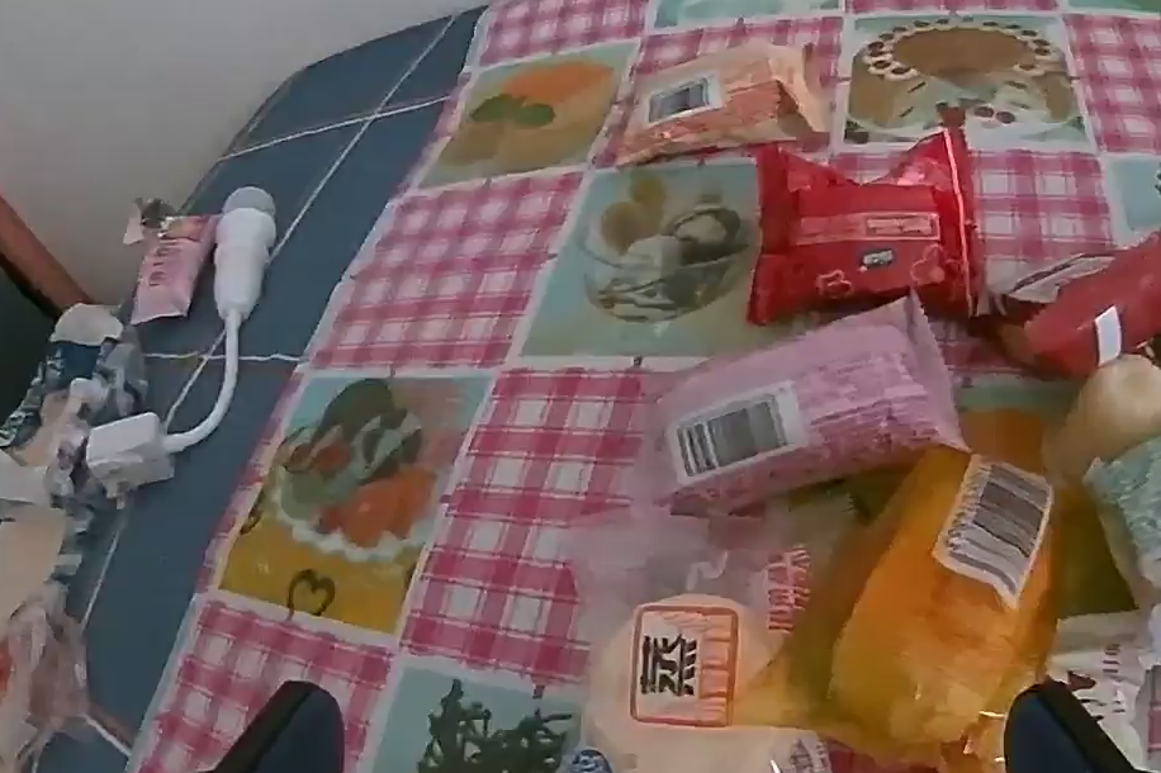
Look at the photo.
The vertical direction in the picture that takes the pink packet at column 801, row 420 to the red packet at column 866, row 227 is up.
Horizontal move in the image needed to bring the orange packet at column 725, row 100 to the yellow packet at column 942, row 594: right.
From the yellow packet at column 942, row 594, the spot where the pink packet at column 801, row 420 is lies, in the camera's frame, 2.2 centimetres left, 4.1 centimetres up and 6.0 centimetres forward.
